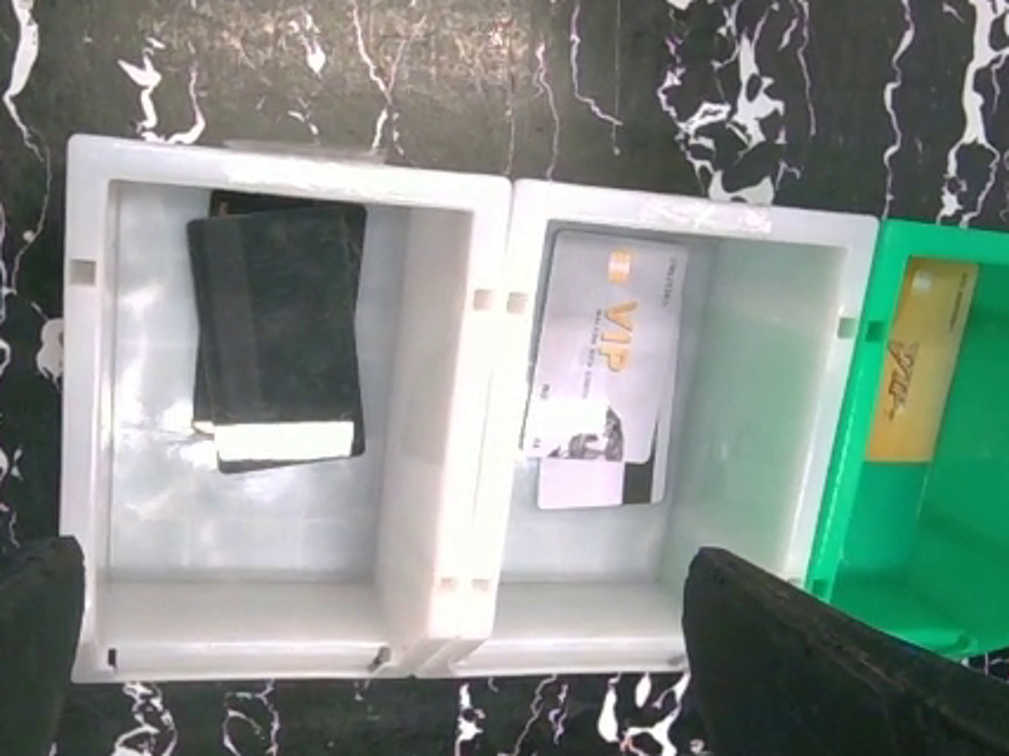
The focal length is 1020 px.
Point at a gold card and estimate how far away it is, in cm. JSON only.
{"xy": [922, 361], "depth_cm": 41.9}
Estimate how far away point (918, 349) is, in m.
0.417
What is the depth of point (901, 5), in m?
0.380
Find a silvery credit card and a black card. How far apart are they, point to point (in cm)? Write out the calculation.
Silvery credit card: pixel (609, 366), depth: about 39.0 cm
Black card: pixel (277, 337), depth: about 36.0 cm
Gap across the image: about 12.4 cm
Depth gap = 39.0 - 36.0 = 3.0 cm
Total distance = sqrt(gap across the image^2 + depth gap^2) = sqrt(12.4^2 + 3.0^2) = 12.8 cm
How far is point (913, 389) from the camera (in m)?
0.422
